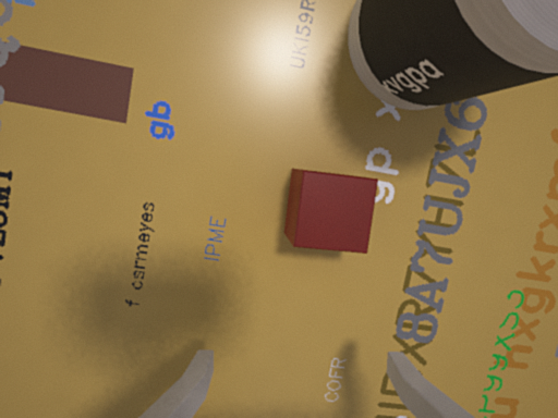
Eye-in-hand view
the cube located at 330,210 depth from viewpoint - 15.2cm
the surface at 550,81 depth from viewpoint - 18.7cm
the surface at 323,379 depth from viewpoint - 19.3cm
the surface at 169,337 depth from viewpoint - 18.2cm
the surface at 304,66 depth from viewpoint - 17.3cm
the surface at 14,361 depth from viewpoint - 17.5cm
